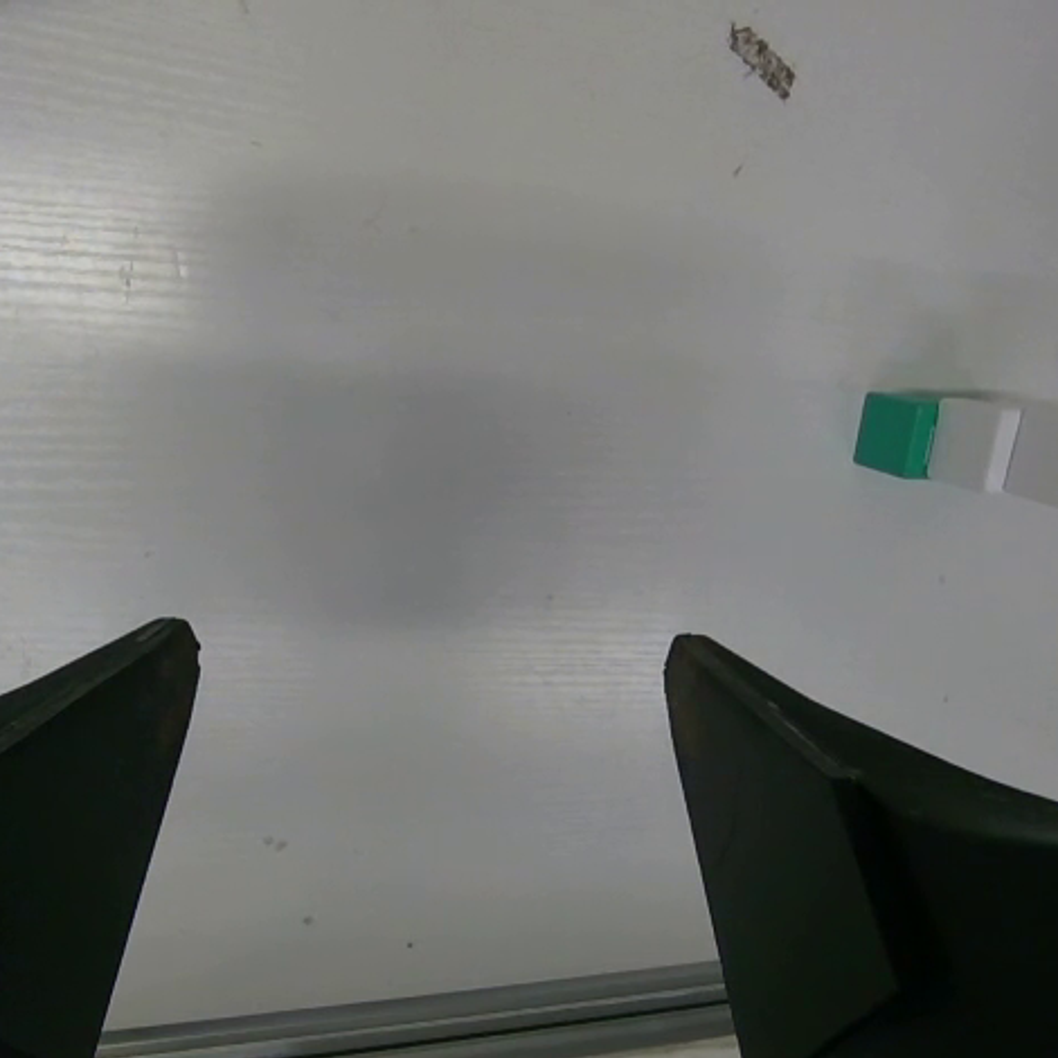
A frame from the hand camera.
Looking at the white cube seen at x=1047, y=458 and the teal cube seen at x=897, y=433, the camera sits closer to the white cube.
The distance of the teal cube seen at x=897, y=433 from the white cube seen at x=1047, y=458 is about 55 millimetres.
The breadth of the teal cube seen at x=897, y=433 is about 28 millimetres.
